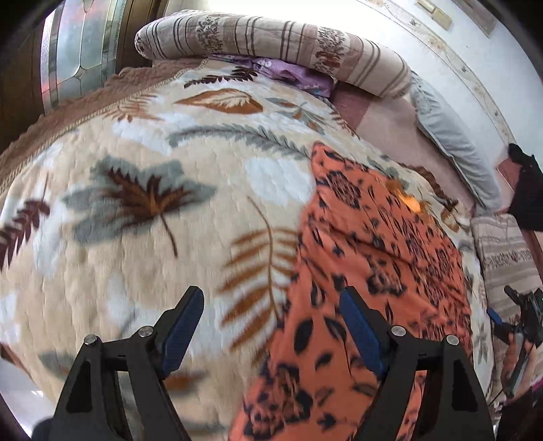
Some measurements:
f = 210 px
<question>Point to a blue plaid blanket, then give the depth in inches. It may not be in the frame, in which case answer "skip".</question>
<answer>skip</answer>
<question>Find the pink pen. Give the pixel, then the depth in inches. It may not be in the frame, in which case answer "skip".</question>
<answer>skip</answer>
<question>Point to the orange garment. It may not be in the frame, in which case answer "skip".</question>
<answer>column 373, row 237</answer>
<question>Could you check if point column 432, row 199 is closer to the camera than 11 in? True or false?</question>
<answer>false</answer>
